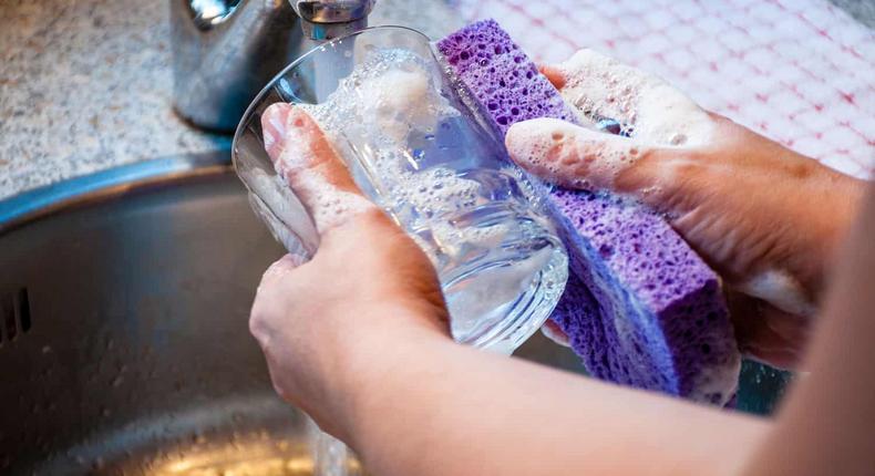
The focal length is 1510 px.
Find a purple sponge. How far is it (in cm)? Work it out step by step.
Position in the image: (610, 249)
Endpoints: (464, 30), (710, 402)
Size in pixels = sqrt((710 - 464)**2 + (402 - 30)**2) = 446 px
True size ~ 14.2 cm
Distance from the camera = focal length * true size / size in pixels = 1510 * 14.2 / 446 = 48.1 cm
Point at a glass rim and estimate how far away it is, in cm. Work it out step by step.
Position in the image: (301, 60)
Endpoints: (230, 146), (408, 27)
Size in pixels = sqrt((408 - 230)**2 + (146 - 27)**2) = 214 px
True size ~ 7.2 cm
Distance from the camera = focal length * true size / size in pixels = 1510 * 7.2 / 214 = 50.8 cm
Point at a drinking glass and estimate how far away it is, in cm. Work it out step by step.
Position in the image: (419, 179)
Endpoints: (292, 63), (552, 306)
Size in pixels = sqrt((552 - 292)**2 + (306 - 63)**2) = 356 px
True size ~ 11.7 cm
Distance from the camera = focal length * true size / size in pixels = 1510 * 11.7 / 356 = 49.6 cm
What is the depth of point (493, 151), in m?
0.506
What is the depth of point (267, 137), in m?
0.497
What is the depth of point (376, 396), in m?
0.419
